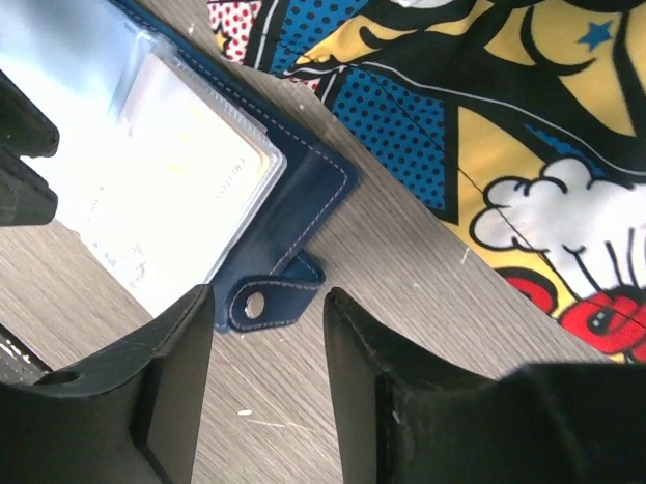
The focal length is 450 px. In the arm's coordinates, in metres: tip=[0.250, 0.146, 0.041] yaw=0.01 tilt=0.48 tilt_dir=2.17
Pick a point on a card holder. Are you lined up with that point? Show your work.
Card holder: pixel (269, 277)
Going straight down, the gripper lands at: (276, 275)
Offset right in the picture ≈ -0.002 m
Offset up in the picture ≈ 0.000 m
Picture right, in the arm's axes = (cos(yaw), sin(yaw)) = (cos(0.01), sin(0.01)) = (1.000, 0.010)
Picture up, in the arm's axes = (-sin(yaw), cos(yaw)) = (-0.010, 1.000)
Move = offset right × picture right + offset up × picture up = -0.002 × (1.000, 0.010) + 0.000 × (-0.010, 1.000) = (-0.002, 0.000) m
New position = tip + move = (0.250, 0.146) + (-0.002, 0.000) = (0.248, 0.146) m
Distance to move = √((-0.002)² + 0.000²) = 0.002 m
Lined up (within 0.02 m)? 0.002 < 0.02, so yes
